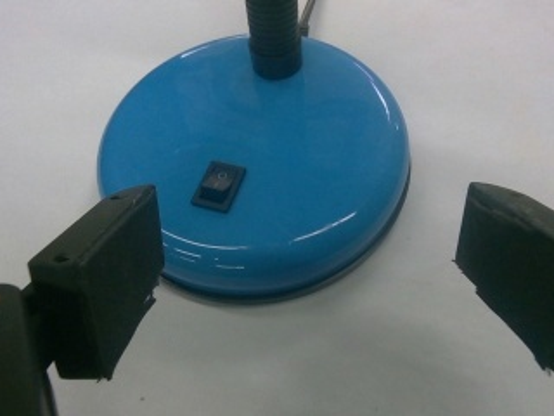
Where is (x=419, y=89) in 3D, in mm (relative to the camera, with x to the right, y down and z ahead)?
(77, -64, 202)

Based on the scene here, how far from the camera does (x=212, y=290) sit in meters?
0.142

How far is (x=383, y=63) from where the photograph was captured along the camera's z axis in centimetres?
21.4

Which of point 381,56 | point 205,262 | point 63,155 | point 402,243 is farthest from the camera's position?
point 381,56

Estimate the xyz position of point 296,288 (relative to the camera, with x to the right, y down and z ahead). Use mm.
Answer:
(8, 31, 143)

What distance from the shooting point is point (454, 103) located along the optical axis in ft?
0.639

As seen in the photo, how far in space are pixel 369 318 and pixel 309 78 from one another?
0.355 feet

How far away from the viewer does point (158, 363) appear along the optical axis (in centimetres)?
13.8

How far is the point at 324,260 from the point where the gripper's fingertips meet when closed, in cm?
3.0

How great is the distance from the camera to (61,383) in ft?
0.447

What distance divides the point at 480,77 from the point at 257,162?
14.1cm

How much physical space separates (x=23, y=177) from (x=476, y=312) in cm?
21.2

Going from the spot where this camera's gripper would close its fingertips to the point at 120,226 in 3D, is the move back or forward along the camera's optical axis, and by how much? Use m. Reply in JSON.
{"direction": "back", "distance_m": 0.035}

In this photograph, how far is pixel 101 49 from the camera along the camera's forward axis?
0.773ft

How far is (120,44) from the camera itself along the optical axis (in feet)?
0.777

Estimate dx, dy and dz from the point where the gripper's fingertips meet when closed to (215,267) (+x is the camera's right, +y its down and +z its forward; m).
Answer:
(-0.033, 0.015, 0.023)

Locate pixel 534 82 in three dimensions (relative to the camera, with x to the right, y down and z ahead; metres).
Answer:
(0.139, -0.068, 0.200)

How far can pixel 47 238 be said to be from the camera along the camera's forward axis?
167 mm

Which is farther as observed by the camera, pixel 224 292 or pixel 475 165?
pixel 475 165

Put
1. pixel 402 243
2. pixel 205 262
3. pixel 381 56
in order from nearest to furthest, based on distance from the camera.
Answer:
1. pixel 205 262
2. pixel 402 243
3. pixel 381 56

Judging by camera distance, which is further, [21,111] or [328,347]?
[21,111]

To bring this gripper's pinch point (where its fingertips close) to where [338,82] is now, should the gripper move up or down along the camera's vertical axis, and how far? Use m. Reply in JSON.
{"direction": "up", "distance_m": 0.064}

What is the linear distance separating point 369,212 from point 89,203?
0.127m

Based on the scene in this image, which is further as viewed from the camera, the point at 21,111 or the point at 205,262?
the point at 21,111

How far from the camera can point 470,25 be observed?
0.747ft

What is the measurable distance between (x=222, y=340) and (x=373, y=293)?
6.0 centimetres

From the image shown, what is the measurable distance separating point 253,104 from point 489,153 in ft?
0.373
